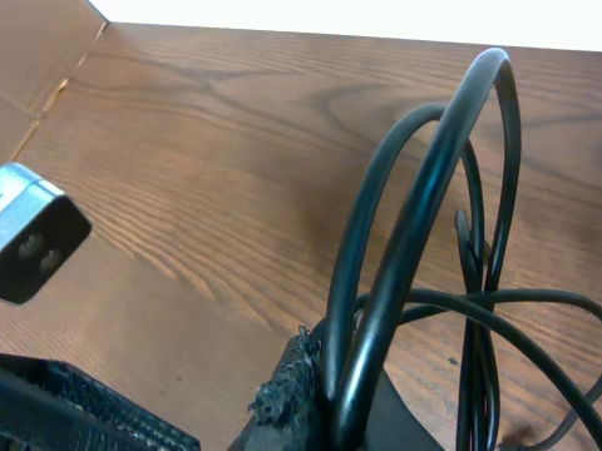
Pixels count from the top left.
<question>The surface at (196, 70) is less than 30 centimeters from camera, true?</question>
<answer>no</answer>
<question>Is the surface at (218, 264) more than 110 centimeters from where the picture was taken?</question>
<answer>no</answer>
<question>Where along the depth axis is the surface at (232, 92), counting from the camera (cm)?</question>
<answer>53.8 centimeters</answer>
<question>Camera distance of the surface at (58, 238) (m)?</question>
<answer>0.161 meters</answer>
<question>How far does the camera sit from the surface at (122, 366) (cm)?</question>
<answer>44.1 centimeters</answer>
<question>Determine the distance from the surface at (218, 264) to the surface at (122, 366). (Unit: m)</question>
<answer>0.150 meters</answer>
